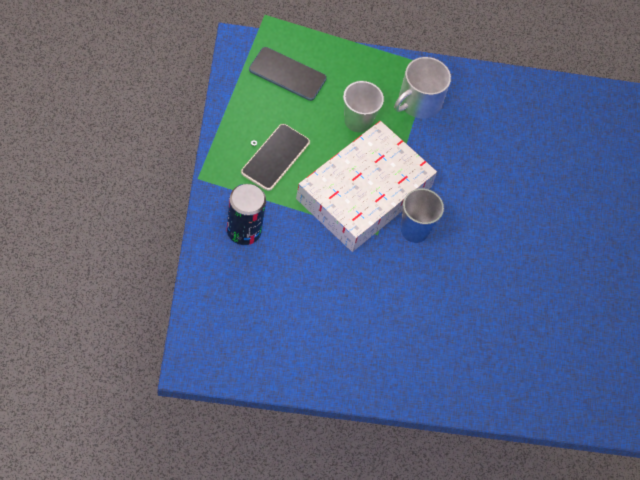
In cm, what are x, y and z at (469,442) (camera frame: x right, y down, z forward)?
(33.8, 45.8, 298.5)

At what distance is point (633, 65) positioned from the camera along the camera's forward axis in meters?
3.571

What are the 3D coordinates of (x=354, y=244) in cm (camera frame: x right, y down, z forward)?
(6.4, 0.8, 246.7)

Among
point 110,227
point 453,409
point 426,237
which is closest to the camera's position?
point 453,409

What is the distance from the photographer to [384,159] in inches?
99.82

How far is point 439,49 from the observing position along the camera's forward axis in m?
3.524

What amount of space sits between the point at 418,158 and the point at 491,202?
0.172 meters

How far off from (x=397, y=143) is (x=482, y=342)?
0.423 metres

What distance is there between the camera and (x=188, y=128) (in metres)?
3.313

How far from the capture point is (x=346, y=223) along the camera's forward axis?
2457 millimetres

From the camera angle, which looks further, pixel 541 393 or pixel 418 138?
pixel 418 138

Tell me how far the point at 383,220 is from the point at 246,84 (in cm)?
41.5

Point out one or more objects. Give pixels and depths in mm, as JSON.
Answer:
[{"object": "mug", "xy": [423, 88], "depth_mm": 2694}]

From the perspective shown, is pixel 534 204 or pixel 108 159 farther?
pixel 108 159

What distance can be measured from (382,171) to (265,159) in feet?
0.755

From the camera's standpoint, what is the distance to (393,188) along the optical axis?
8.220 ft

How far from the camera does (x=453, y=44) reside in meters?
3.537

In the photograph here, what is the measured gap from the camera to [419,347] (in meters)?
2.412
